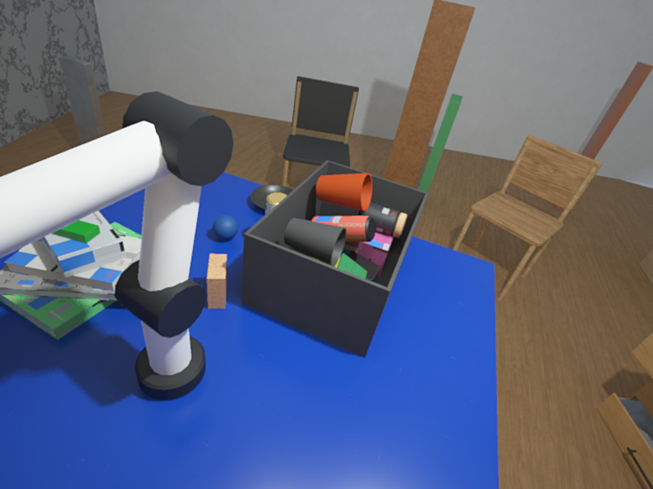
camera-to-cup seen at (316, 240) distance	666 millimetres.
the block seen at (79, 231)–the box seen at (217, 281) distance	246 millimetres.
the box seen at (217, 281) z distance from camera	658 millimetres.
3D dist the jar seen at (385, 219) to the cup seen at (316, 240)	226 millimetres.
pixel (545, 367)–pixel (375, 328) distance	1726 millimetres.
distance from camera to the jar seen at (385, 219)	826 millimetres.
